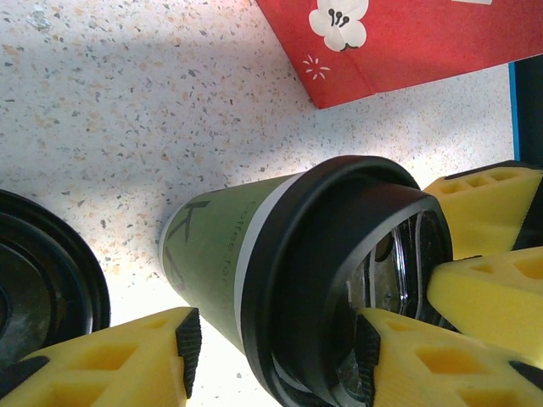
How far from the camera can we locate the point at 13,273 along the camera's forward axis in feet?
0.354

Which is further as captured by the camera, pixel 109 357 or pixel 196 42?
pixel 196 42

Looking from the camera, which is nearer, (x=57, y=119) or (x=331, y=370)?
(x=331, y=370)

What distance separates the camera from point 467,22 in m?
0.156

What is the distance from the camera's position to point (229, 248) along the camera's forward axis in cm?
10.4

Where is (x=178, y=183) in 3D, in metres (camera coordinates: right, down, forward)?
(-0.053, -0.011, 0.187)

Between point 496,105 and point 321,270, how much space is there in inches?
22.40

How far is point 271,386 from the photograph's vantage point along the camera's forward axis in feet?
0.284

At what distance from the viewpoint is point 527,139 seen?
59.9cm

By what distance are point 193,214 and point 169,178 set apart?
0.046 metres

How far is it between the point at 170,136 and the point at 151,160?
0.68 inches

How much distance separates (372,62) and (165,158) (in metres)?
0.132

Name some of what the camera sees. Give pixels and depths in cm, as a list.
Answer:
- black lid (338, 280): 7.9 cm

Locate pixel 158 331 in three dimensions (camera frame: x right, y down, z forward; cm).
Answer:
(-2.6, 2.9, 7.4)

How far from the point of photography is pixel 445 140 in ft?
1.310

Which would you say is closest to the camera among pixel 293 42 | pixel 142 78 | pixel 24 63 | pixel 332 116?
pixel 24 63

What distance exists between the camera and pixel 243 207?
112mm

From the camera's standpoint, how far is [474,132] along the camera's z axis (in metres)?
0.455
